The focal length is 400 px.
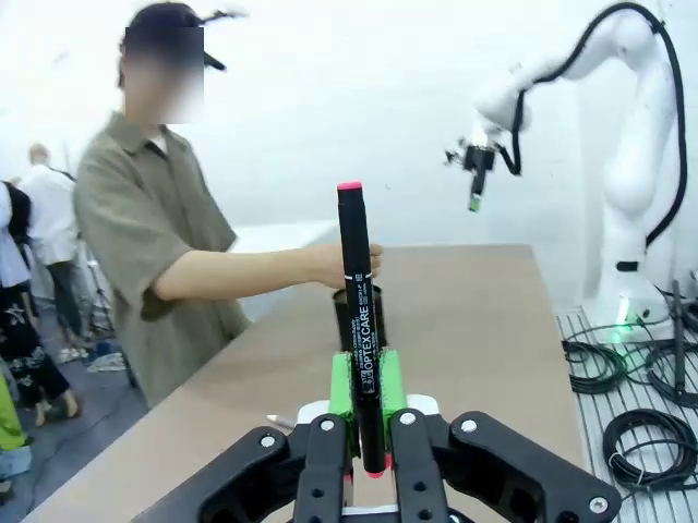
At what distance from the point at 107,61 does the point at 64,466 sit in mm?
2627

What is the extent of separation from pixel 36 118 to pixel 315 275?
3.708 metres

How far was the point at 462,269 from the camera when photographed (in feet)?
3.064

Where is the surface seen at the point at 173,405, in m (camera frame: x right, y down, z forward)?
(-0.268, 0.214, 0.543)

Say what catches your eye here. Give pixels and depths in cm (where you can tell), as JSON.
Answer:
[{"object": "black pen holder", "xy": [340, 318]}, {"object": "black marker", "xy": [357, 283], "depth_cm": 12.5}, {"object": "table", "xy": [480, 316], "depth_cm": 69.8}]

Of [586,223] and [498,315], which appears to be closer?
[498,315]

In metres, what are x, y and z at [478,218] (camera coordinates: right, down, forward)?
(0.681, -0.254, 1.989)

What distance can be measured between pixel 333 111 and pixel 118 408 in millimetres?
2110

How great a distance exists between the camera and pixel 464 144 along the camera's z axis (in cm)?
102.7

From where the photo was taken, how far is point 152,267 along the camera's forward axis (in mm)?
570

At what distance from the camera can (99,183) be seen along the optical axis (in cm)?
56.5

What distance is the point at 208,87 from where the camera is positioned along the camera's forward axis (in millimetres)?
2274

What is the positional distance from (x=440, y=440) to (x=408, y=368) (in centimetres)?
49.5

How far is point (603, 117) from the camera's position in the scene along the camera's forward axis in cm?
157.0

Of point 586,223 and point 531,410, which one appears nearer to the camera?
point 531,410

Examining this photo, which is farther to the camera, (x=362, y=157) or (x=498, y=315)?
(x=362, y=157)

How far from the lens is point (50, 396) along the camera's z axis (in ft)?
5.971

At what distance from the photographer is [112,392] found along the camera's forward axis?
6.878ft
